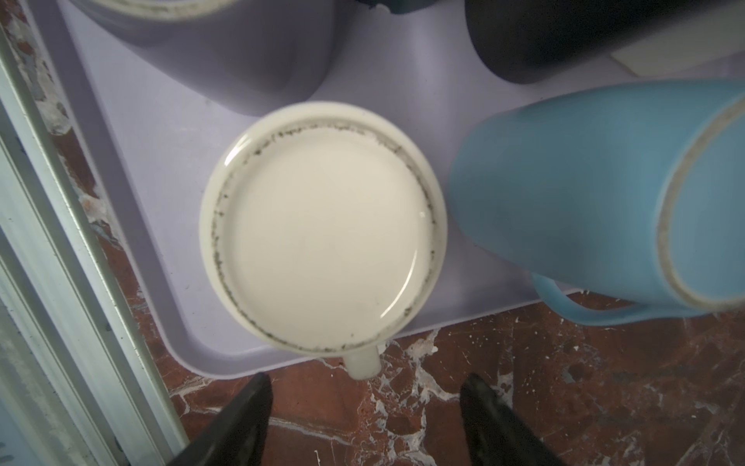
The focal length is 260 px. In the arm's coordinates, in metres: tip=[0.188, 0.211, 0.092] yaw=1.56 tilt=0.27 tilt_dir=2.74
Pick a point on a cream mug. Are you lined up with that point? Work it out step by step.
Cream mug: at (322, 225)
Going straight down, the gripper lands at: (355, 353)
Error right in the picture: about -0.012 m
Error up in the picture: about 0.054 m
Picture right, in the arm's axes = (cos(yaw), sin(yaw)) = (cos(1.56), sin(1.56)) = (0.011, 1.000)
Picture up, in the arm's axes = (-sin(yaw), cos(yaw)) = (-1.000, 0.011)
Move = error right * picture right + error up * picture up = -0.012 * (0.011, 1.000) + 0.054 * (-1.000, 0.011) = (-0.054, -0.011) m
New position = tip + move = (0.188, 0.211) + (-0.054, -0.011) = (0.134, 0.200) m
Distance to move = sqrt((-0.054)^2 + (-0.011)^2) = 0.055 m
Lined up (within 0.02 m)? 0.055 >= 0.02, so no
